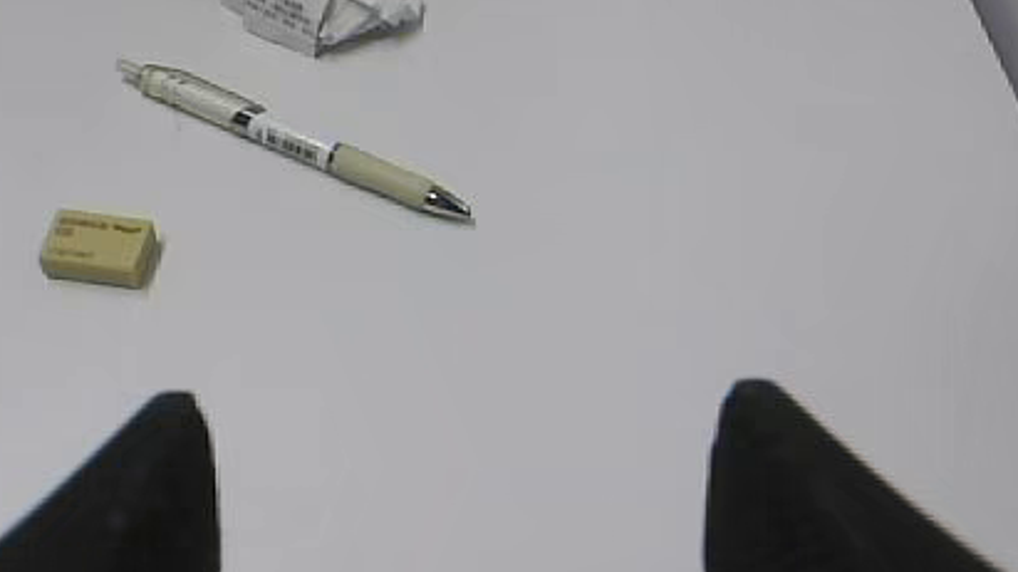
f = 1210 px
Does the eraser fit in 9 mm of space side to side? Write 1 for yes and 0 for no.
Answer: 0
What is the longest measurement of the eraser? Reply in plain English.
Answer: Maybe 35 mm.
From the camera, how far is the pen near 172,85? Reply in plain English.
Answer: Maybe 446 mm.
